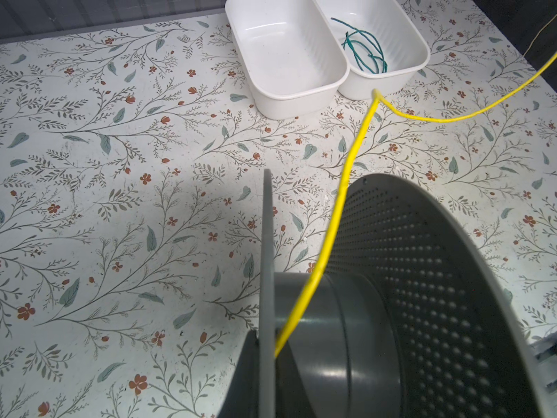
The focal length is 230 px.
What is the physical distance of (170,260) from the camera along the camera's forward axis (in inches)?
12.22

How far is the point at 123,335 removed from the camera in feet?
0.897

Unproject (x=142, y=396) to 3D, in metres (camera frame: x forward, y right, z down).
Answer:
(0.256, -0.154, 0.198)

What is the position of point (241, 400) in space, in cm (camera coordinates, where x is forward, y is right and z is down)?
(6.2, -1.0, 4.7)

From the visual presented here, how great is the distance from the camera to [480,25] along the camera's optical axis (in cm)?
57.8

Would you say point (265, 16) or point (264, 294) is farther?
point (265, 16)

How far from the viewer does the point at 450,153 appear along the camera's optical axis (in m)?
0.434

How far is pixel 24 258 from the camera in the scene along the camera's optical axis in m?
0.287

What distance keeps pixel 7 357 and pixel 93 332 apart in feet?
0.301

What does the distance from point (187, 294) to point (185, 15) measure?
54.1 centimetres

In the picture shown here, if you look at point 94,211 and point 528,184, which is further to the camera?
point 528,184

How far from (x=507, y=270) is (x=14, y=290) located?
2.213 feet

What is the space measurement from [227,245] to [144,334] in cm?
14.2

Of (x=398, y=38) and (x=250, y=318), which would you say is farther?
(x=398, y=38)

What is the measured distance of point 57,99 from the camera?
0.373 meters

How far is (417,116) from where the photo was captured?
454mm

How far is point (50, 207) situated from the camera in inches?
12.32
